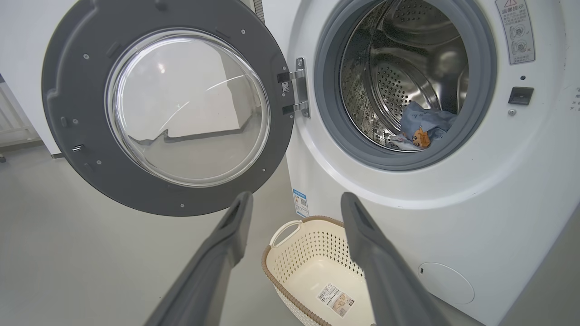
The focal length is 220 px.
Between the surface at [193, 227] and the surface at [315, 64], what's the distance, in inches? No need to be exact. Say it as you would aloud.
Twenty-seven inches

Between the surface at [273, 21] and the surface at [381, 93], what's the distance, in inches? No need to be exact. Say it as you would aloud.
Fifteen inches

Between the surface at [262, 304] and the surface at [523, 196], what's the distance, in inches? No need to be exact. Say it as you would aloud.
Twenty-one inches

